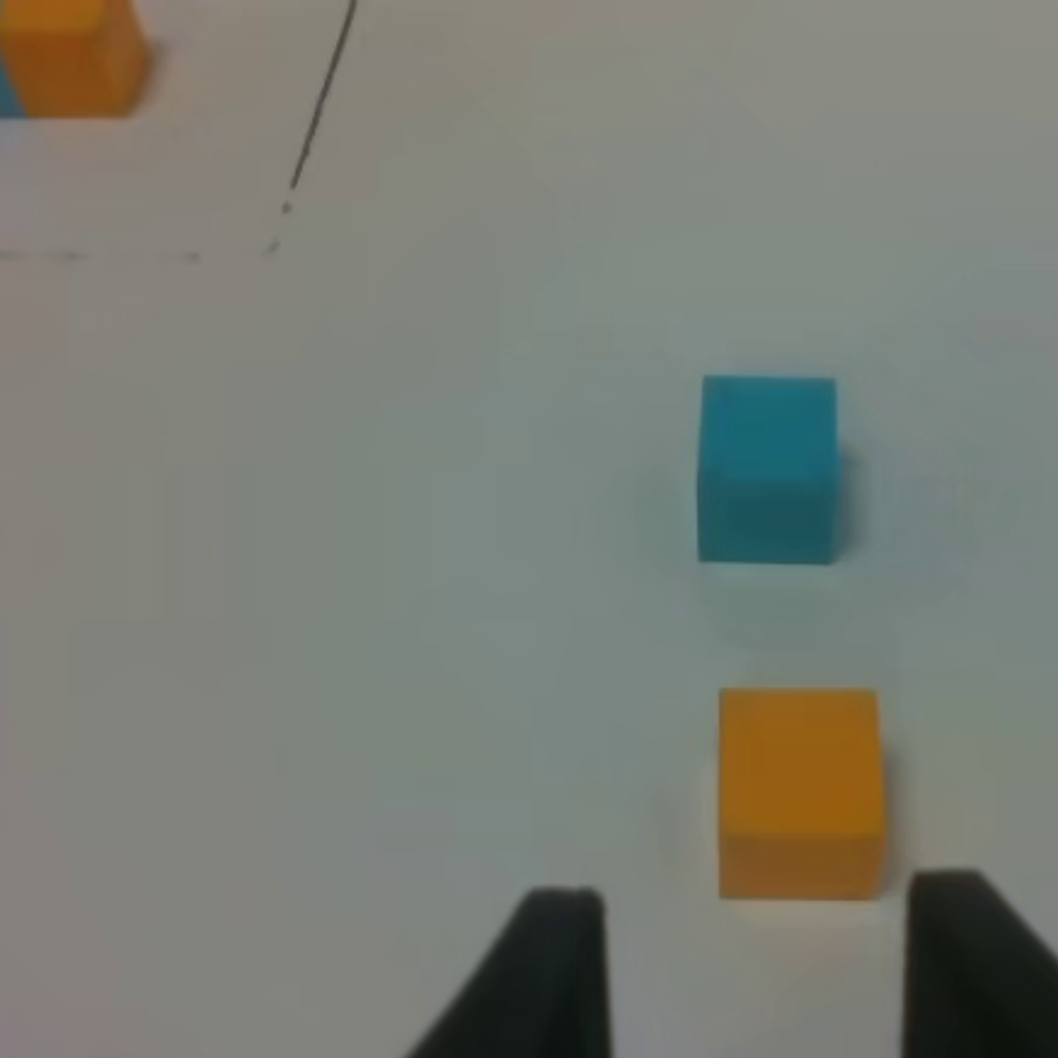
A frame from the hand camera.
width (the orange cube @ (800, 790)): 1.5in
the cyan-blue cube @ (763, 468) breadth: 1.6in
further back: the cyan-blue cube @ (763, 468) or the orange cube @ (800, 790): the cyan-blue cube
